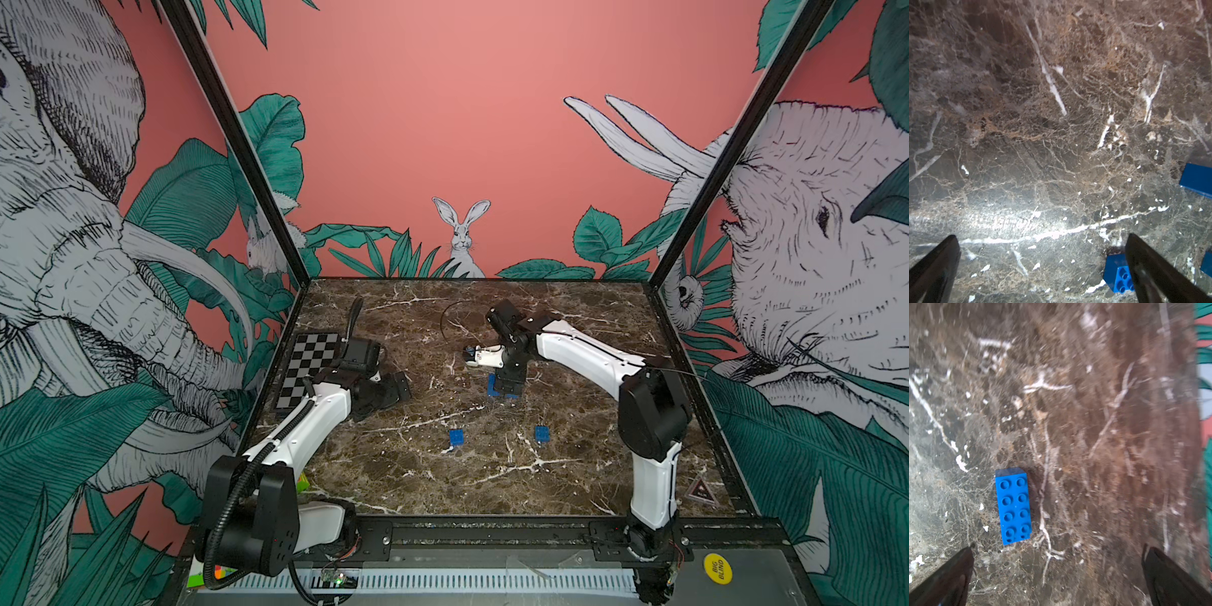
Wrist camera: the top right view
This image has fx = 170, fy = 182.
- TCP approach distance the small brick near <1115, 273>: 5.5 centimeters
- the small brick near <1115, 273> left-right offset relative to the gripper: right by 8.9 centimeters
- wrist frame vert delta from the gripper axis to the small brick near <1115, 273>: down by 12.9 centimeters
